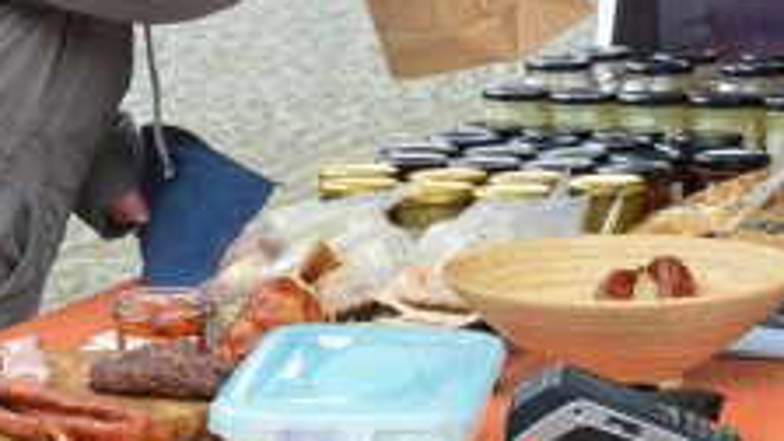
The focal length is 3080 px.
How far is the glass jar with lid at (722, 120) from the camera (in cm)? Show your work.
Edges: (690, 116), (762, 116)
Physical size: about 9.7 cm
Apparent size = 762 - 690 = 72 px
Distance = focal length * physical size / apparent size = 3080 * 9.7 / 72 = 414.9 cm
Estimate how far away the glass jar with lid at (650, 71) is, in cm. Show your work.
Edges: (616, 75), (694, 75)
Physical size: about 11.2 cm
Apparent size = 694 - 616 = 78 px
Distance = focal length * physical size / apparent size = 3080 * 11.2 / 78 = 442.3 cm
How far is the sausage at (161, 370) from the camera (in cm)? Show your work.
Edges: (91, 365), (230, 373)
Physical size: about 11.9 cm
Apparent size = sqrt((230 - 91)^2 + (373 - 365)^2) = 139 px
Distance = focal length * physical size / apparent size = 3080 * 11.9 / 139 = 263.7 cm
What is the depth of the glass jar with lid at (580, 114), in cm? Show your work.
Edges: (549, 111), (618, 111)
Physical size: about 9.5 cm
Apparent size = 618 - 549 = 69 px
Distance = focal length * physical size / apparent size = 3080 * 9.5 / 69 = 424.1 cm
